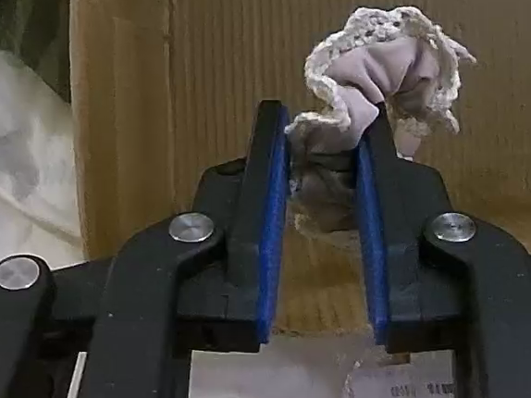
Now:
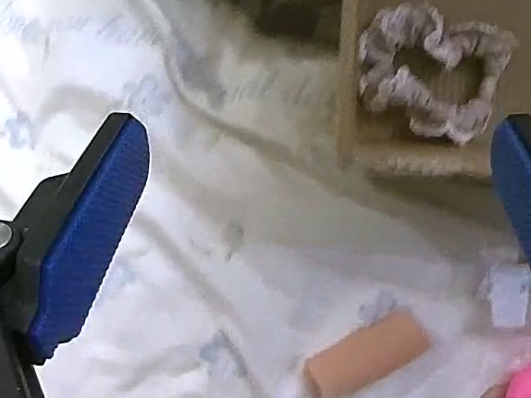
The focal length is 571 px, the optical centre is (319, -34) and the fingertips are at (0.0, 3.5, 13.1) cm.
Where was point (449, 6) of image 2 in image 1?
[283, 59]
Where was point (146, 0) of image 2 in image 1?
out of view
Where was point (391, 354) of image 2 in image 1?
out of view
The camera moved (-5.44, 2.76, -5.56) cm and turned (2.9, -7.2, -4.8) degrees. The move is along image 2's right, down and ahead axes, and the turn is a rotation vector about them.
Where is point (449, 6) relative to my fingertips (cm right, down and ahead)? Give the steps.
In image 1: (283, 59)
Lens distortion: small
Without the rotation = (283, 59) rotated by (-2.9, 7.2, 4.8) degrees = (346, 88)
Disparity in x = 346 - 449 = -103 px
Pixels from centre = 346 - 319 = 27 px
Depth = (focal length * move right - pixels from centre * move ahead) / disparity = (571 * (-5.44) - 27 * (-5.56)) / (-103) = (-3106.24 - (-150.12)) / (-103) = -2956.12 / (-103) = 28.7 cm
Right of the camera: about 6.7 cm
Down from the camera: about 2.1 cm
From the fingertips = (right, down, depth) - fingertips = (6.7, 2.1, 28.7) - (0.0, 3.5, 13.1) = (6.7, -1.4, 15.6) cm
Would the fingertips close on that exact spot? no
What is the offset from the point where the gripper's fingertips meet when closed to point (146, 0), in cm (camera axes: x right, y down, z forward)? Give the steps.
In image 1: out of view, so can't triangulate
Depth: about 28.5 cm
Right of the camera: about -8.9 cm
Down from the camera: about 1.7 cm
From the fingertips = (right, down, depth) - fingertips = (-8.9, 1.7, 28.5) - (0.0, 3.5, 13.1) = (-8.9, -1.8, 15.4) cm
Would the fingertips close on that exact spot? no
